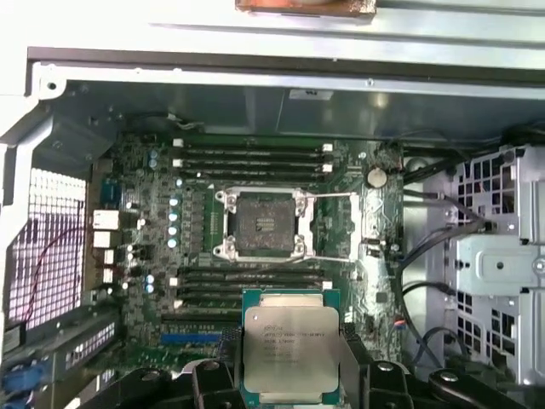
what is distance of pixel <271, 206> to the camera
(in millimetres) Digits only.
344

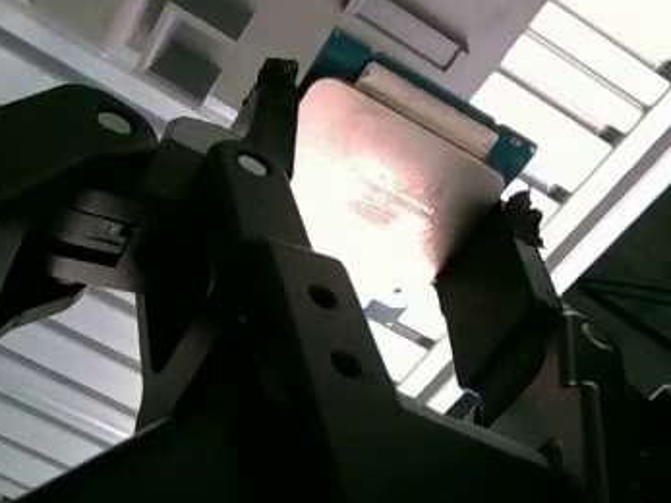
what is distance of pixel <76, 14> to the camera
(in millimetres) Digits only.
212

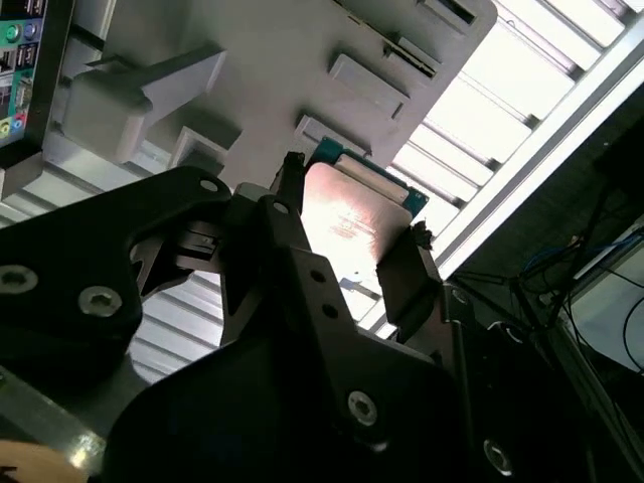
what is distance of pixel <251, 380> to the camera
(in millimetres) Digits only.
67

